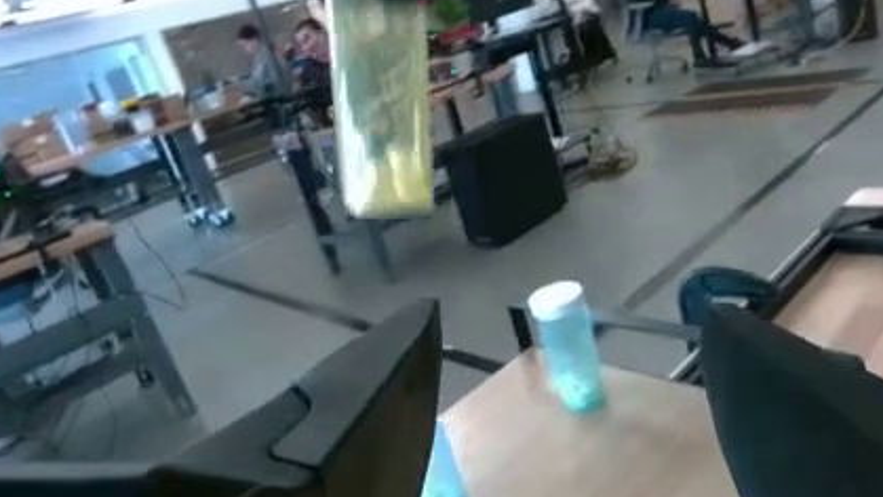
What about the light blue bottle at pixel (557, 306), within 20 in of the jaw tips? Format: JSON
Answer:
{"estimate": true}
